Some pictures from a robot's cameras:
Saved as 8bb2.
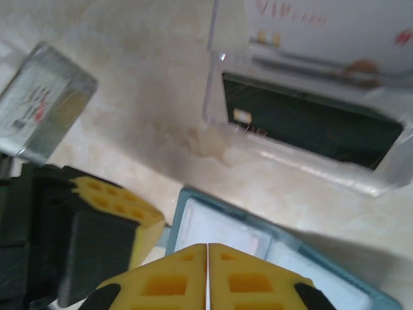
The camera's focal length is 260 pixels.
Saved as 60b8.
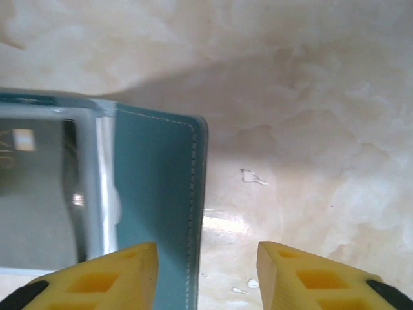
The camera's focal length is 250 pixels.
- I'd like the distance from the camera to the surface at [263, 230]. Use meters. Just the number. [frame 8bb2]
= 0.180
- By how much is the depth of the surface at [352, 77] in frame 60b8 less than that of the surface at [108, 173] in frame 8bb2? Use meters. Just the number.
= 0.125
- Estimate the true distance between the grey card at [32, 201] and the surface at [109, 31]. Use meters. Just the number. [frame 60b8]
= 0.098
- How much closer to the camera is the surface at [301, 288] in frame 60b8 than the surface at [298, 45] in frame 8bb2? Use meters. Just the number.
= 0.066
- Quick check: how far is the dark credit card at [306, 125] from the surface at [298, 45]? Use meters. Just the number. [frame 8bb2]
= 0.039
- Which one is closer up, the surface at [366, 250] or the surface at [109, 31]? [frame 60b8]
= surface at [109, 31]
